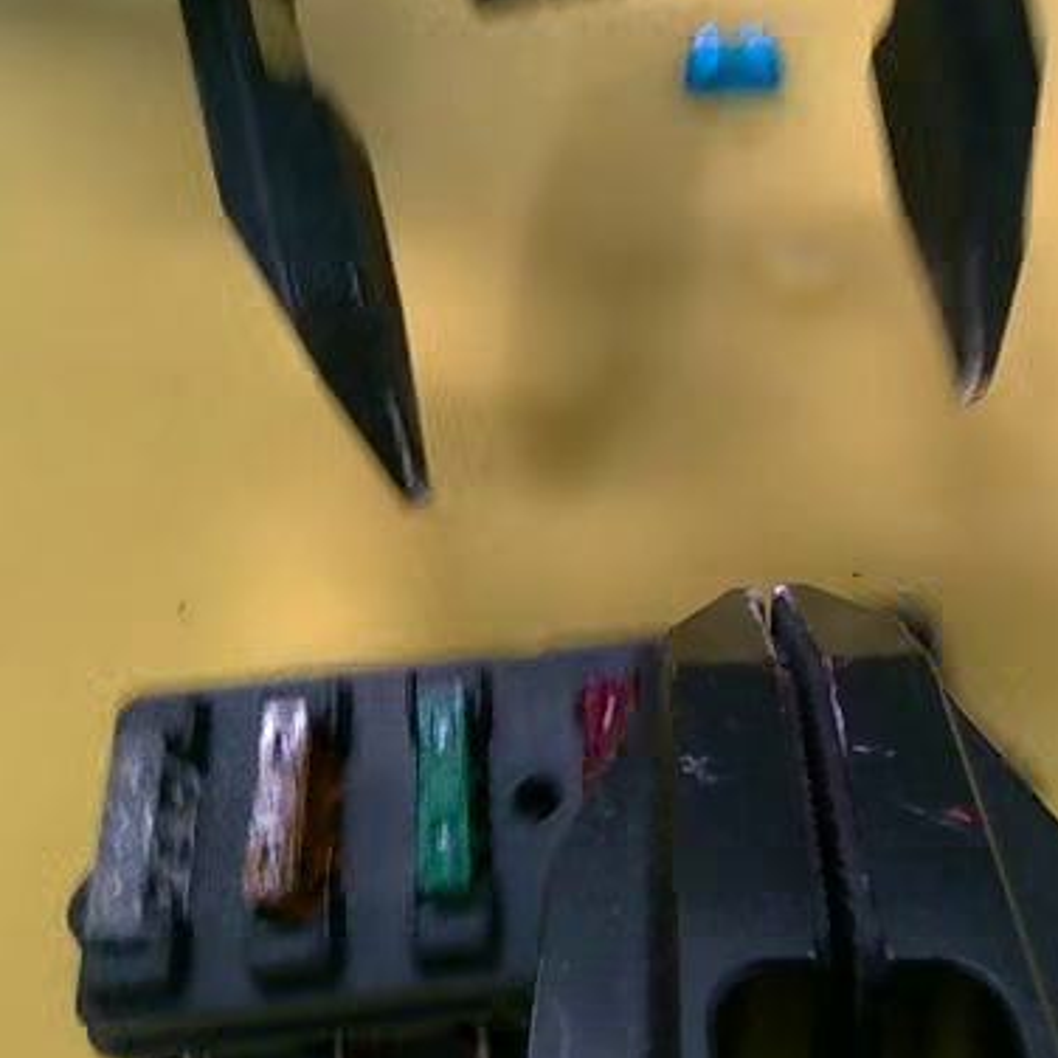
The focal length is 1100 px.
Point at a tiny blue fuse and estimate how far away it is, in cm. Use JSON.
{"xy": [730, 63], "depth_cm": 20.7}
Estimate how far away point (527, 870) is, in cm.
11.3
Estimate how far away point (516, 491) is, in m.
0.165
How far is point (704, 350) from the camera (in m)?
0.179
